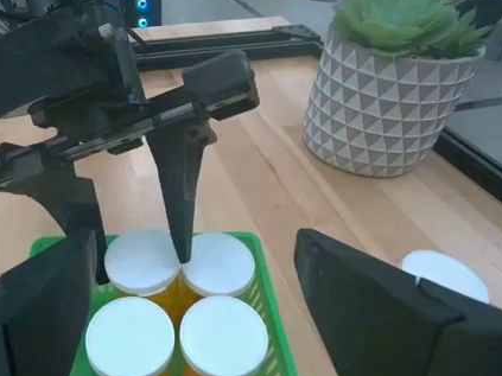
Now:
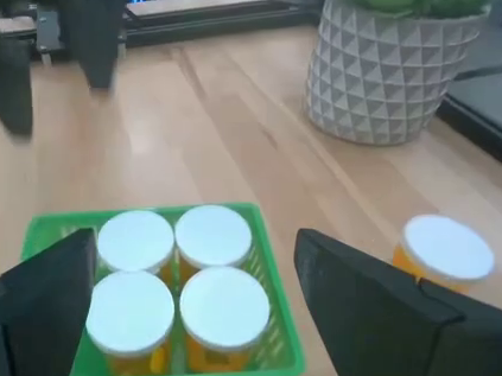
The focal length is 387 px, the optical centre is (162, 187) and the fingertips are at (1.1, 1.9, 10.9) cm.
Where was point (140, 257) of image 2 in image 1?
[142, 284]
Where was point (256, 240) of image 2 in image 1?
[257, 270]
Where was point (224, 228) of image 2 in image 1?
[227, 256]
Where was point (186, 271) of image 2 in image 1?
[188, 300]
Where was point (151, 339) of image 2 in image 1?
[150, 369]
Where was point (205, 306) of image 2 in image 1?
[205, 335]
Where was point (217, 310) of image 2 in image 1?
[216, 339]
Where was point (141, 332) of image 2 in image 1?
[140, 360]
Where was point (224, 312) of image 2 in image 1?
[223, 342]
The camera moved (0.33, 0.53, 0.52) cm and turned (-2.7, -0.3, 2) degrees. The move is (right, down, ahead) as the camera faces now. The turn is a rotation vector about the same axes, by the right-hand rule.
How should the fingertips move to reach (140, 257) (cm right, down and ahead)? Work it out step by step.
Same point in image 1: (142, 284)
Lens distortion: small
With the camera's turn undone = (142, 284) rotated by (2.7, 0.3, -2) degrees = (147, 265)
Parallax in y = 265 - 257 = 8 px, too small to triangulate
Estimated depth ≈ 21.6 cm
Right of the camera = (x - centre x) × depth / focal length = (140 - 162) × 21.6 / 387 = -1.2 cm
Down from the camera = (y - centre y) × depth / focal length = (257 - 187) × 21.6 / 387 = 3.9 cm
From the fingertips = (right, down, depth) - fingertips = (-1.2, 3.9, 21.6) - (1.1, 1.9, 10.9) = (-2.3, 2.0, 10.7) cm
Between the fingers? no
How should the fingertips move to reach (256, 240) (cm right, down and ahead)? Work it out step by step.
Same point in image 1: (257, 270)
Lens distortion: small
With the camera's turn undone = (257, 270) rotated by (2.7, 0.3, -2) degrees = (261, 248)
Parallax in y = 248 - 240 = 8 px, too small to triangulate
Estimated depth ≈ 24.5 cm
Right of the camera = (x - centre x) × depth / focal length = (256 - 162) × 24.5 / 387 = 6.0 cm
Down from the camera = (y - centre y) × depth / focal length = (240 - 187) × 24.5 / 387 = 3.4 cm
From the fingertips = (right, down, depth) - fingertips = (6.0, 3.4, 24.5) - (1.1, 1.9, 10.9) = (4.9, 1.5, 13.6) cm
Between the fingers? no
